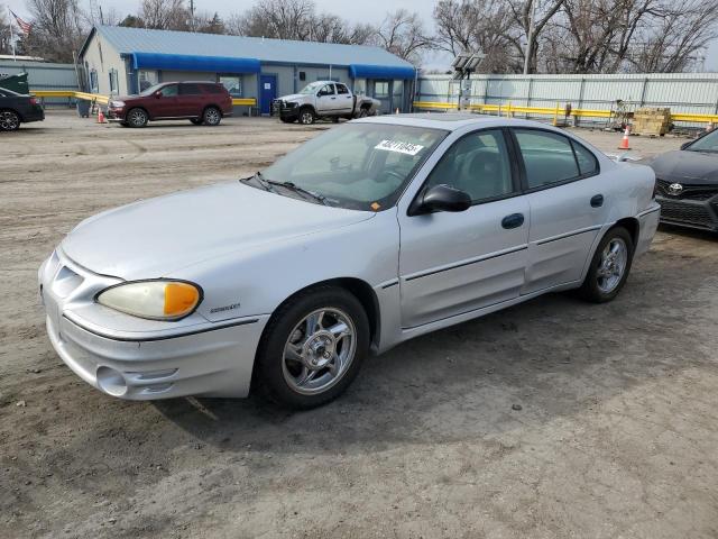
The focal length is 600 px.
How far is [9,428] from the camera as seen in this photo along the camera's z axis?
124 inches

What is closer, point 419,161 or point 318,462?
point 318,462

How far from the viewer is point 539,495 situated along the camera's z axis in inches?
108

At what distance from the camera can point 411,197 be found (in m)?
3.62

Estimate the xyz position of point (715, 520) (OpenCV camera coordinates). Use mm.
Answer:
(1567, 1103, 2641)

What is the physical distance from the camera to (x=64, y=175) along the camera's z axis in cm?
1126

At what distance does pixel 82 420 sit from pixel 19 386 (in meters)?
0.63

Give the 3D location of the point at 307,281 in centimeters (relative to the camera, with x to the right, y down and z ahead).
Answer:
(-26, 6, 310)

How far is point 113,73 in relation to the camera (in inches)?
1287

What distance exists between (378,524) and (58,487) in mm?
1461

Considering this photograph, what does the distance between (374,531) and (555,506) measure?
834mm

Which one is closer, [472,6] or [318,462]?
[318,462]

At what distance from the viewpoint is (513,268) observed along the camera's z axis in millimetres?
4195

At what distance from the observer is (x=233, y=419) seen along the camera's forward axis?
333cm

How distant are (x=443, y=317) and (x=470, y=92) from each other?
34631 millimetres

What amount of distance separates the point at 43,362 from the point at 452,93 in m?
35.8

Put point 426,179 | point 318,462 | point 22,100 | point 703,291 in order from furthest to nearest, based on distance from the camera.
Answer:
point 22,100
point 703,291
point 426,179
point 318,462

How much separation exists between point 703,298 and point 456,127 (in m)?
3.18

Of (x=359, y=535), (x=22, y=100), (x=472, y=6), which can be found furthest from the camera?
(x=472, y=6)

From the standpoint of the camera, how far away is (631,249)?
5.28m

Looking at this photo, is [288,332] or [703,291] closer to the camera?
[288,332]

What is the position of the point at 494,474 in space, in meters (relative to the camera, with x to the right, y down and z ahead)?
(0.65, 0.99, 2.90)

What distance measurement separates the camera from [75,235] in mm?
3596
